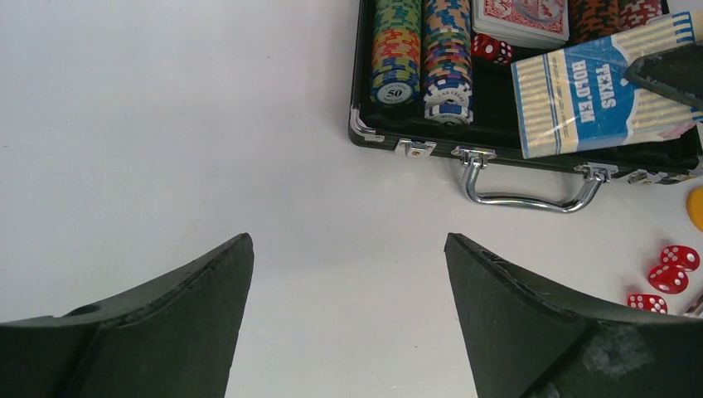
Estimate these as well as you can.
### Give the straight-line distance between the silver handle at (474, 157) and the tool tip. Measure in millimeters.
162mm

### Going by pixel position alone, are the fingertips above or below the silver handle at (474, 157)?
below

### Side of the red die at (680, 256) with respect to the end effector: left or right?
right

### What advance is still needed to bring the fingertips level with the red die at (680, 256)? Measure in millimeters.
66mm

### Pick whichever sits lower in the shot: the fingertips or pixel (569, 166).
the fingertips

